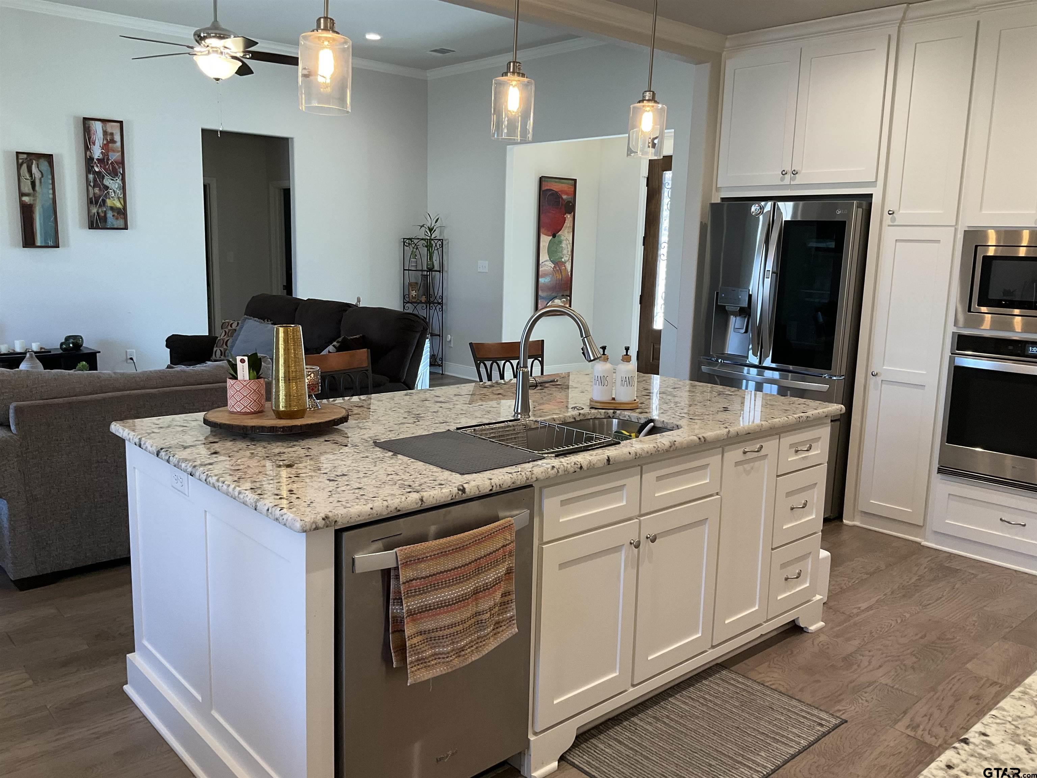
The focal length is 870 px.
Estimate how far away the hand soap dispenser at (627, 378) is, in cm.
336.2
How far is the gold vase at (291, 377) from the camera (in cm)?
271.8
